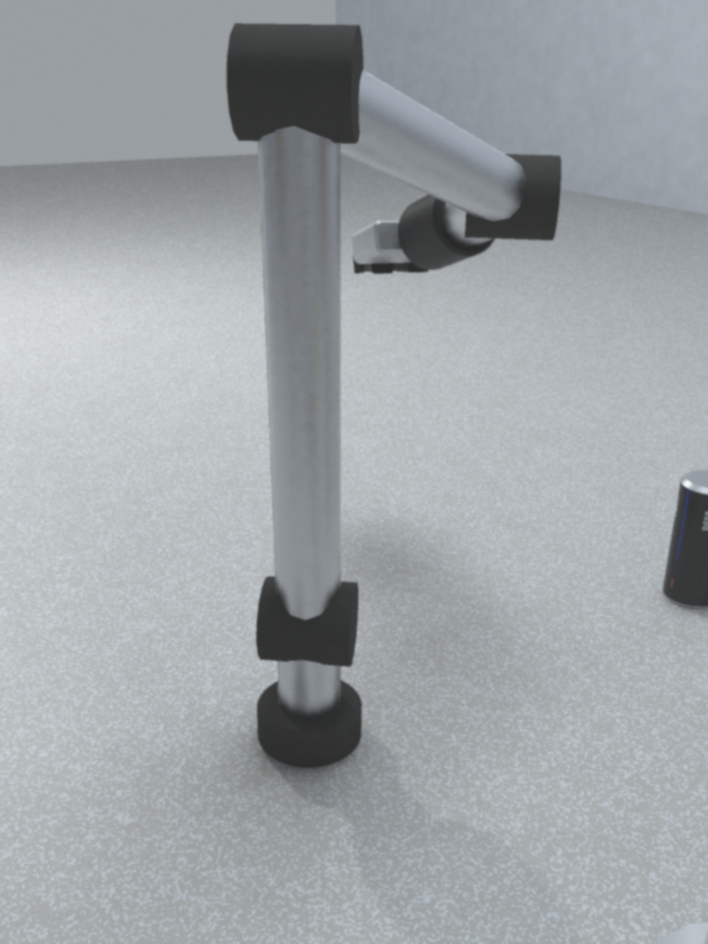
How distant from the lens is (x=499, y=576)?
103.4 cm

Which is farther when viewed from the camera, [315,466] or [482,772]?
[482,772]

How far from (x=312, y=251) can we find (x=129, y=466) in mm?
767

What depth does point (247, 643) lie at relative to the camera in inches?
35.84

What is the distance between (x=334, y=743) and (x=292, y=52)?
0.49 meters

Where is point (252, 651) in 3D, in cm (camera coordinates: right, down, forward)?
(-9.5, 16.7, 89.9)

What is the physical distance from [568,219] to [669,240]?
42.3cm

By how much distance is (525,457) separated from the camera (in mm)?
1336

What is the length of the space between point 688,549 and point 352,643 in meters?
0.40

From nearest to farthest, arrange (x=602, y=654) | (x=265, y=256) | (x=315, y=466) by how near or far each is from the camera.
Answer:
(x=265, y=256)
(x=315, y=466)
(x=602, y=654)

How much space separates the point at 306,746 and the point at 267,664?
0.492ft

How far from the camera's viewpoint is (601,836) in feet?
2.27

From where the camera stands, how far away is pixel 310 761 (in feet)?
2.45

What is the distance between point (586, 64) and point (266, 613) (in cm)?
353.8

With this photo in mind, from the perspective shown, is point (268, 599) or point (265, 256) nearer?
point (265, 256)

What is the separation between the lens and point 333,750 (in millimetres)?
749

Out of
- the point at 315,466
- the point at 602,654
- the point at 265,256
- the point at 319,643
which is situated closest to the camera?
the point at 265,256

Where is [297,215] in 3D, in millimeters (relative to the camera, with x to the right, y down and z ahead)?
(-34, -153, 574)

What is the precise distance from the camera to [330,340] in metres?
0.62

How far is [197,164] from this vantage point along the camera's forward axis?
14.960ft

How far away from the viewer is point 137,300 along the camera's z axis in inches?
83.46

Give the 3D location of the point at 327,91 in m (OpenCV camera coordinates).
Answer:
(-0.014, -0.210, 0.532)
